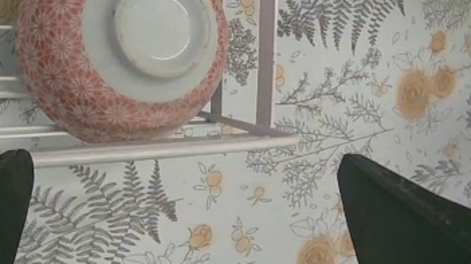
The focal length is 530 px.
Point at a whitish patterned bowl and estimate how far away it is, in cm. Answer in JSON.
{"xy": [124, 35], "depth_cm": 23.2}
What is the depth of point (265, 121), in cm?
27.6
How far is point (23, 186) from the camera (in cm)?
14.4
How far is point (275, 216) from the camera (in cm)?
41.6
